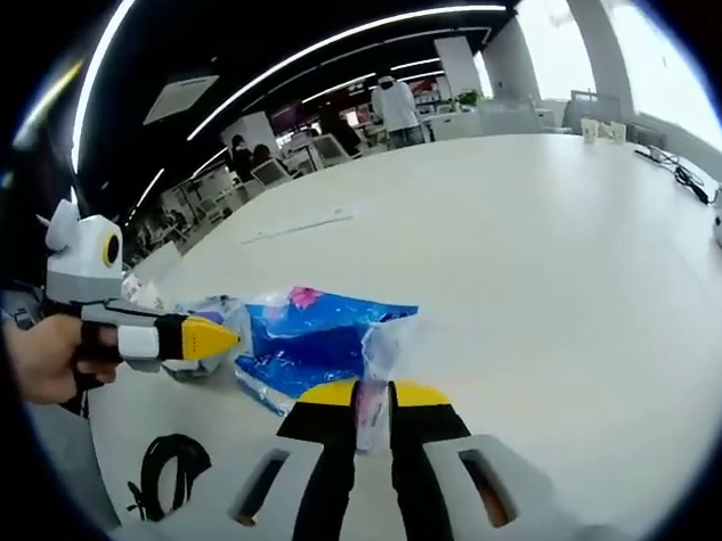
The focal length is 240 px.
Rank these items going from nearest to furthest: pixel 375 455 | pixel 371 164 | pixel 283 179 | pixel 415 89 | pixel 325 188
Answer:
pixel 375 455
pixel 325 188
pixel 371 164
pixel 283 179
pixel 415 89

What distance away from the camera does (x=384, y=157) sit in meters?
0.738

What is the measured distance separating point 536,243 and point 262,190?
352.2cm

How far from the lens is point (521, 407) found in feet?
0.294

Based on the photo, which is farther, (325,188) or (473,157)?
(325,188)

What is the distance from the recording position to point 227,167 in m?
4.835

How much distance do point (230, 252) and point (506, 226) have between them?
513mm

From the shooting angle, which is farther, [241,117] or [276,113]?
[241,117]

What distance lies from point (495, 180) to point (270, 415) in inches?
16.47

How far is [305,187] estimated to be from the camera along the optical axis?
74.8 centimetres

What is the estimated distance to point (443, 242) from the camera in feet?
0.772

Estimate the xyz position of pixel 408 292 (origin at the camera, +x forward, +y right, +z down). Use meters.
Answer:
(0.194, 0.039, 0.018)

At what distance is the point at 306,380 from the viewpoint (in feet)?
0.489

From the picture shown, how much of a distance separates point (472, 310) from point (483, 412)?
0.249ft

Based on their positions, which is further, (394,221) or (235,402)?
(394,221)

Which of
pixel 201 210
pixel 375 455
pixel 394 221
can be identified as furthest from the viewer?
pixel 201 210

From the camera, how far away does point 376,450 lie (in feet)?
0.332

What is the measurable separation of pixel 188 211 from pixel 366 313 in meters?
6.263

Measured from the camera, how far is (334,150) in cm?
242.7

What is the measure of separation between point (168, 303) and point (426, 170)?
0.638 m

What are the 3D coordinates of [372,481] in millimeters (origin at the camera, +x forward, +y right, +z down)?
(87, 4, 107)

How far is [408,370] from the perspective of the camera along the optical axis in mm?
137

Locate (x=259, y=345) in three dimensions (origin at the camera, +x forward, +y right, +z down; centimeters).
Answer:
(17.3, -8.2, 6.0)
